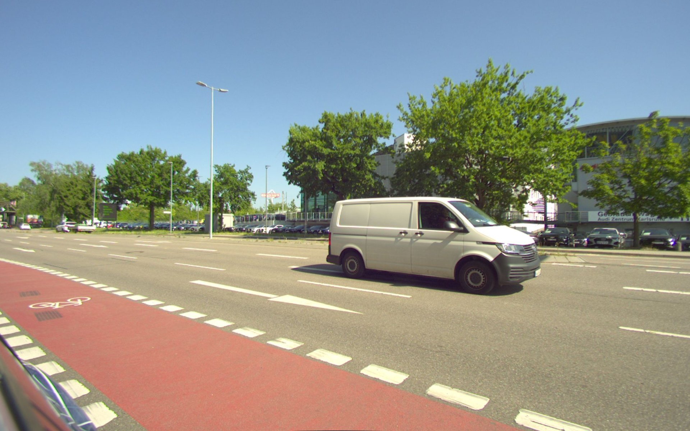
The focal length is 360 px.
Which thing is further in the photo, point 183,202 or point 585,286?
point 183,202

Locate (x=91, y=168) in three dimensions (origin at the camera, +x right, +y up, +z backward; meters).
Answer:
(-53.19, 9.45, -76.98)

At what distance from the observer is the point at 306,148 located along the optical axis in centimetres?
2855

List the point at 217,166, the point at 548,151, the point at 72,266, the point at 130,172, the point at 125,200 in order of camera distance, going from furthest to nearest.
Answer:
1. the point at 125,200
2. the point at 130,172
3. the point at 217,166
4. the point at 548,151
5. the point at 72,266

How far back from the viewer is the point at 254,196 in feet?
153

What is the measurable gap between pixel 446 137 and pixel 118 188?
49.7 metres

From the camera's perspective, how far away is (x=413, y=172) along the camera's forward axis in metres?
28.6

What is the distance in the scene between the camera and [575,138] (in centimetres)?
2492

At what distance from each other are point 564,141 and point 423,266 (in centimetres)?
2381

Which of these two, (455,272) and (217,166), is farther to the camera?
(217,166)

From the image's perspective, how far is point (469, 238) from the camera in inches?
276

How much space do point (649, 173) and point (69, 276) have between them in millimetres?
26479

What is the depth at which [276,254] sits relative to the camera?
51.4 ft

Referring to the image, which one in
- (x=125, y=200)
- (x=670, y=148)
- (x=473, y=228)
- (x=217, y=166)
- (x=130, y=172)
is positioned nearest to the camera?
(x=473, y=228)

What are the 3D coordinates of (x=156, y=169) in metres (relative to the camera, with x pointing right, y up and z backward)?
(-30.08, 7.10, -58.76)

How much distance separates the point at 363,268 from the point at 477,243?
272cm

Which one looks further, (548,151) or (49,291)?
(548,151)

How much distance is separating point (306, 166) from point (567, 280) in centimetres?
2224

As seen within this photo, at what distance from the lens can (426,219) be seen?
8.98m

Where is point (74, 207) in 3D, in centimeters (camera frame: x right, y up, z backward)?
(-5910, 151, -7980)

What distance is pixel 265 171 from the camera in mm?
44216

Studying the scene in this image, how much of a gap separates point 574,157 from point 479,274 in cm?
1902

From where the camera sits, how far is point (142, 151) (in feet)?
199
